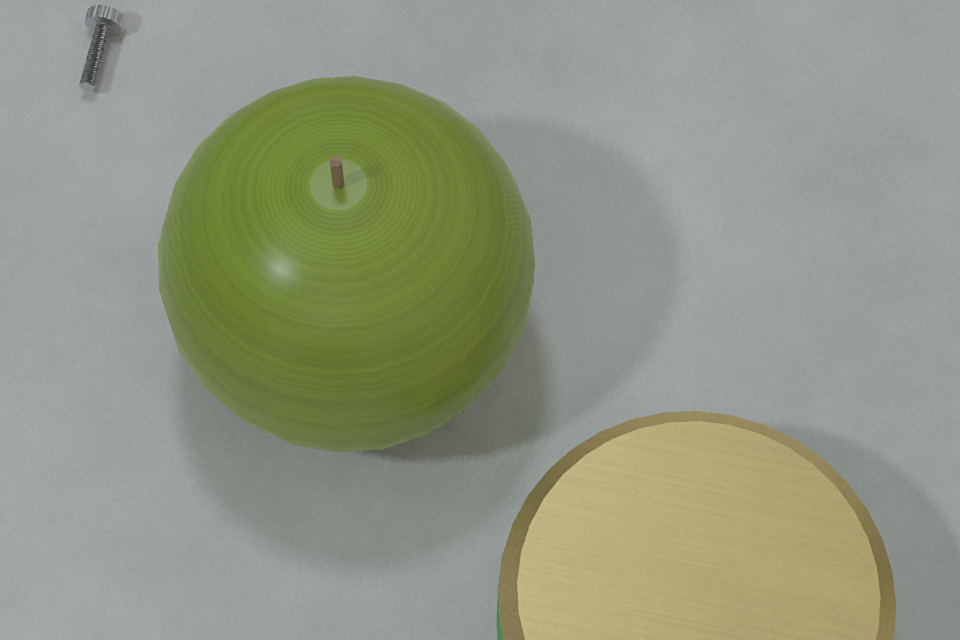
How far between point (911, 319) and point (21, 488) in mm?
214

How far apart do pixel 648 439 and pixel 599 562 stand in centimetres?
3.0

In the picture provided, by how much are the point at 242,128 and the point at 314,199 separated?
0.03 meters

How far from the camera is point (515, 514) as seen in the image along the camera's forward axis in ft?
1.79

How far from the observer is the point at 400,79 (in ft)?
1.94

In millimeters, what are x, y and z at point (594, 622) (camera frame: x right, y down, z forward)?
(24, 64, 498)

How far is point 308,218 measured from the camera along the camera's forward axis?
1.608 feet

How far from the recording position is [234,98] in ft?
1.93

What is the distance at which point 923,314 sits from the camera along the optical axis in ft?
1.85

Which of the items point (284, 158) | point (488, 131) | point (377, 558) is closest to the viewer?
point (284, 158)

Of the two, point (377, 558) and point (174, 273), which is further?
point (377, 558)

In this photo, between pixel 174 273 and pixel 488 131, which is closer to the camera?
pixel 174 273

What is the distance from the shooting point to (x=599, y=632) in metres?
0.50

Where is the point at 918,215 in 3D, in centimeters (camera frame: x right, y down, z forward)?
(10.7, -2.5, 57.6)

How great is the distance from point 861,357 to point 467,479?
0.323 feet

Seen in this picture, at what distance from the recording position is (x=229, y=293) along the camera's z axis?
49.4cm

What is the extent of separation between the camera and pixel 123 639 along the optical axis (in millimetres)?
532

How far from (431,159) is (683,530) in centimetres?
9.6

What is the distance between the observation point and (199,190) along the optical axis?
0.50 meters

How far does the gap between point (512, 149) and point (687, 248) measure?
0.05 meters

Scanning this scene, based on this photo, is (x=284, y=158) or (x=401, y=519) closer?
(x=284, y=158)

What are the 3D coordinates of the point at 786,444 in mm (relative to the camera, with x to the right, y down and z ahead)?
(67, 27, 515)

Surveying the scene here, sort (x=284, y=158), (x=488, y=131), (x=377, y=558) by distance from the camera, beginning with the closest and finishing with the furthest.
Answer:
(x=284, y=158) < (x=377, y=558) < (x=488, y=131)
